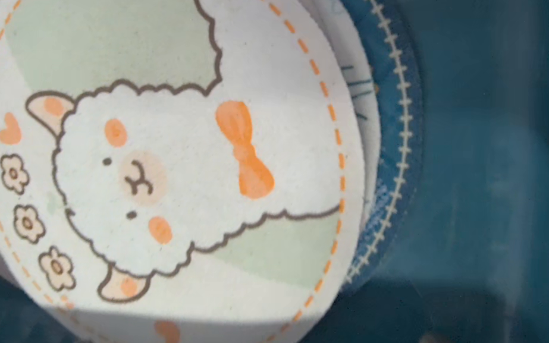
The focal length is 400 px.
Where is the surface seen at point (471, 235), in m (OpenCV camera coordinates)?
(0.071, 0.021, 0.151)

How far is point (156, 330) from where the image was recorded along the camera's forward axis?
0.180m

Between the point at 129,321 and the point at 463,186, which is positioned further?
the point at 129,321

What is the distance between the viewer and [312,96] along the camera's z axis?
0.140 metres

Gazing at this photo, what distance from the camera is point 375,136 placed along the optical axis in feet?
0.488

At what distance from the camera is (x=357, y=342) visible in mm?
172

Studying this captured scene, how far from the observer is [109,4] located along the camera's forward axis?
0.483 feet

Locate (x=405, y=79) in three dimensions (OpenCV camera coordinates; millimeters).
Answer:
(47, -32, 146)

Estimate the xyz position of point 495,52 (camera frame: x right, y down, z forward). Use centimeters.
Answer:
(7.4, -3.8, 13.6)

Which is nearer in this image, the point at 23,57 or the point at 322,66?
the point at 322,66

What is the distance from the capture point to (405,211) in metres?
0.157

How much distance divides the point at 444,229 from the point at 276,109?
0.247ft

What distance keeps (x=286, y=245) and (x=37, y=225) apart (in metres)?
0.118

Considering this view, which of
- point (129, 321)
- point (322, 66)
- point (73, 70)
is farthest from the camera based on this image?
point (129, 321)

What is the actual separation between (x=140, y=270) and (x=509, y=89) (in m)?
0.155

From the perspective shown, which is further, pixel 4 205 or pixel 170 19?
pixel 4 205

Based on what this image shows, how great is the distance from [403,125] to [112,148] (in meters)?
0.116

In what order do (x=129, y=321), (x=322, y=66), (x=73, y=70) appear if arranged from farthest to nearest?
(x=129, y=321) → (x=73, y=70) → (x=322, y=66)

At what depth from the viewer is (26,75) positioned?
0.166 metres

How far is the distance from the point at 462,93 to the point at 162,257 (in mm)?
131

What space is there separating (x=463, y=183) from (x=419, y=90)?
0.115ft

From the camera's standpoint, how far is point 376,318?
0.169m

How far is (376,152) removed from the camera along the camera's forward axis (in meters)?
0.150
